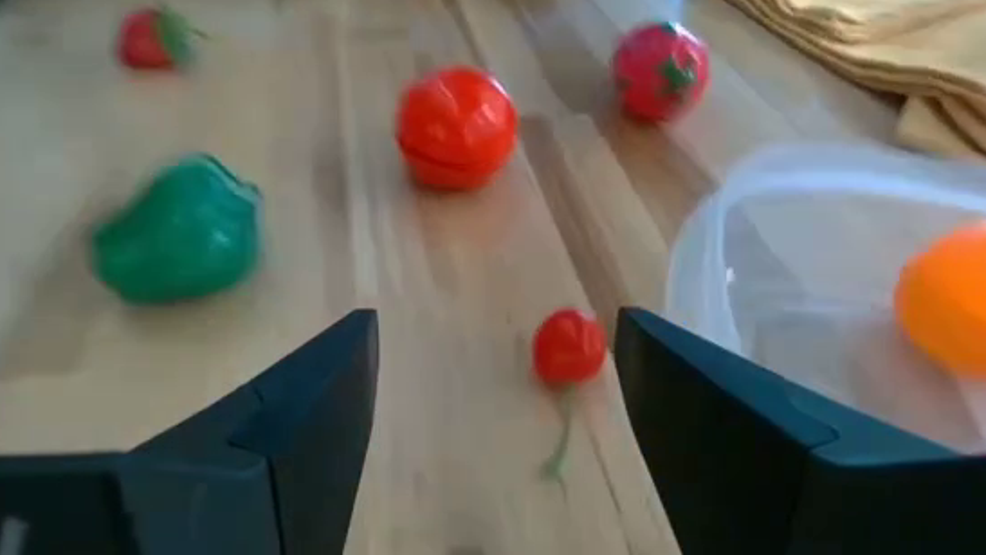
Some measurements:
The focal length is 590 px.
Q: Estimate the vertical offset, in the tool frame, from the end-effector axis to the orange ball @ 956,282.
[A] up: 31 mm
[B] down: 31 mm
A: [B] down: 31 mm
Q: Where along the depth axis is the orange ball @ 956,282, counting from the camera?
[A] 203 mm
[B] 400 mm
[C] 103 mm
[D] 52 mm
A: [A] 203 mm
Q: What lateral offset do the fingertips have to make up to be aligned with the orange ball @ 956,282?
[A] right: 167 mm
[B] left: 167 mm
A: [A] right: 167 mm
